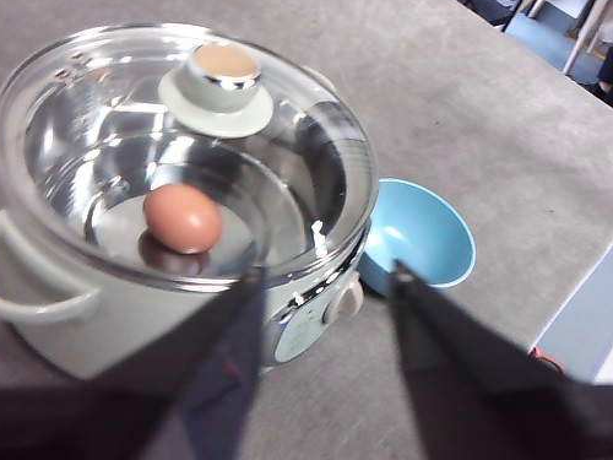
Query: the brown egg seen at x=182, y=217, width
(in cm) Roughly is fine.
Result: approx. 5 centimeters
Query: please estimate depth for the lid seen at x=117, y=113
(in cm) Roughly is fine.
Result: approx. 40 centimeters
